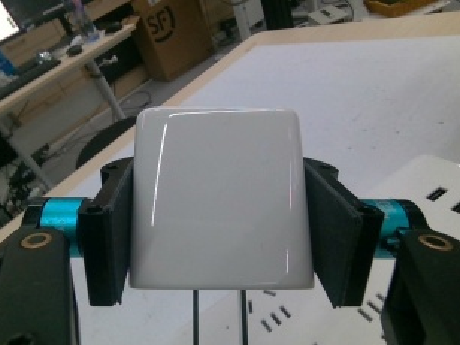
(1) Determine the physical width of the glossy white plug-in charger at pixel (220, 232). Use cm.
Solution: 5 centimeters
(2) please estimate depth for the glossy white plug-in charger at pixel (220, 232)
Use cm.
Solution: 9 centimeters
